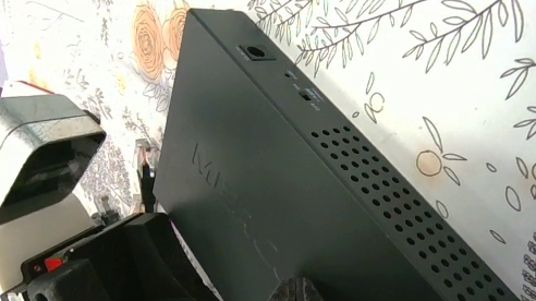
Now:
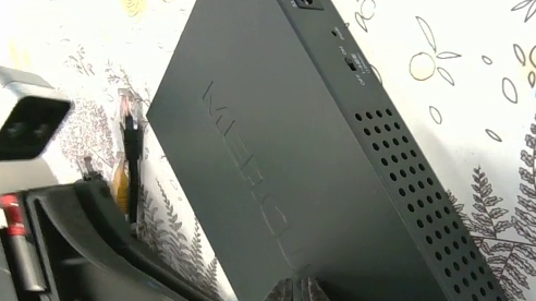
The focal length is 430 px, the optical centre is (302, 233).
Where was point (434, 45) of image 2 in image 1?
[440, 145]
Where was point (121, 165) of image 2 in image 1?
[138, 206]
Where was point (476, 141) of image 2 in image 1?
[481, 239]
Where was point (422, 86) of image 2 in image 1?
[429, 181]
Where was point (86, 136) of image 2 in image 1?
[104, 173]
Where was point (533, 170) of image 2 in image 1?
[535, 274]
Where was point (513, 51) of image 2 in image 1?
[516, 164]
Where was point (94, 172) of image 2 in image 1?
[111, 211]
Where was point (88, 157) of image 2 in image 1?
[106, 196]
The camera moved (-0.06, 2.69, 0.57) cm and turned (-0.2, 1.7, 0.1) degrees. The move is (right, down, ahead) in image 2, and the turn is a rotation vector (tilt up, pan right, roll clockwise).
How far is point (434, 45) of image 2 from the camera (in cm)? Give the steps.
In image 1: (440, 145)
Lens distortion: small
With the camera's turn undone = (440, 145) rotated by (0.2, -1.7, -0.1) degrees = (426, 144)
Disparity in y = 144 - 45 = 99 px
Pixels from centre = 144 - 233 = -89 px
Depth = (focal length * move down - pixels from centre * move ahead) / disparity = (430 * 2.69 - (-89) * 0.57) / 99 = (1156.7 - (-50.73)) / 99 = 1207.43 / 99 = 12.2 cm
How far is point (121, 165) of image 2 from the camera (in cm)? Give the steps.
In image 1: (138, 206)
Lens distortion: small
With the camera's turn undone = (138, 206) rotated by (0.2, -1.7, -0.1) degrees = (123, 204)
Disparity in y = 204 - 165 = 39 px
Pixels from centre = 204 - 233 = -29 px
Depth = (focal length * move down - pixels from centre * move ahead) / disparity = (430 * 2.69 - (-29) * 0.57) / 39 = (1156.7 - (-16.53)) / 39 = 1173.23 / 39 = 30.1 cm
